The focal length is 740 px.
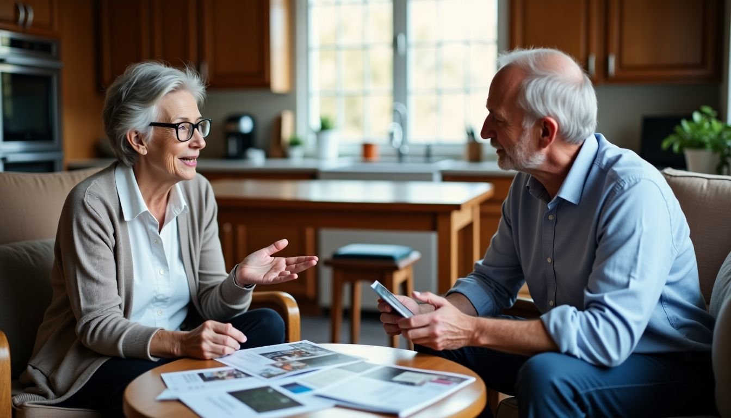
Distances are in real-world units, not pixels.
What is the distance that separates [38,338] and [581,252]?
4.52ft

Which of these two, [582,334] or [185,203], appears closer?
[582,334]

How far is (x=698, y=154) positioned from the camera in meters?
2.92

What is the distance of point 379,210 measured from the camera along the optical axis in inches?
120

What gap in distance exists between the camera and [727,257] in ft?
6.08

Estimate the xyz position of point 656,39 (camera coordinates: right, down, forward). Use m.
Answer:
(1.69, -0.98, 4.32)

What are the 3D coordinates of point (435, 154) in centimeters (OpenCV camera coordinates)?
(48, -37, 511)

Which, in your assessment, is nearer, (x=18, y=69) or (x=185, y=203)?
(x=185, y=203)

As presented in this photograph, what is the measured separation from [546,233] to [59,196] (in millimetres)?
1464

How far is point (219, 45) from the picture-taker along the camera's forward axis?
5.12m

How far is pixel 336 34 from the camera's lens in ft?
17.4

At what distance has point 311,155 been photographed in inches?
211

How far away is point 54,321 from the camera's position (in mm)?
1894

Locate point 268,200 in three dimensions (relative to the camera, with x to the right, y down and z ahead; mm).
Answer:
(-413, -36, 3160)

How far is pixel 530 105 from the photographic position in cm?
171

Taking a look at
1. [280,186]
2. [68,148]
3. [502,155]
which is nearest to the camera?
[502,155]

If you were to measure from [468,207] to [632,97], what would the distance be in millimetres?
2141

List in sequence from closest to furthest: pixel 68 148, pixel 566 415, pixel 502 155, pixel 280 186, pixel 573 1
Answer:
pixel 566 415
pixel 502 155
pixel 280 186
pixel 573 1
pixel 68 148

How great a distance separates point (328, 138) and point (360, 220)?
2046 millimetres

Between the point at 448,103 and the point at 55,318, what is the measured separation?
3656mm

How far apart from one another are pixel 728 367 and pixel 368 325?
3115 millimetres

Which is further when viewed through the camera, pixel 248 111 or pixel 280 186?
pixel 248 111

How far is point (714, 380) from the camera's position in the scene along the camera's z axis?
1.56 m
